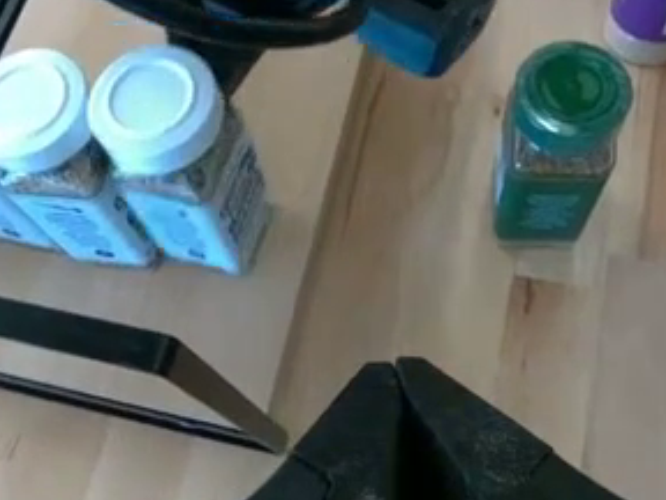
> In the picture, would the green-lidded jar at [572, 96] be moved right or left to get to the white round lid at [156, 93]?
Left
> Would the white round lid be too wide for fingers opened to 9 centimetres? Write 1 for yes and 0 for no.
0
> So the gripper opens to 3 centimetres. Is the green-lidded jar too wide for it? Write 1 for yes and 0 for no.
1
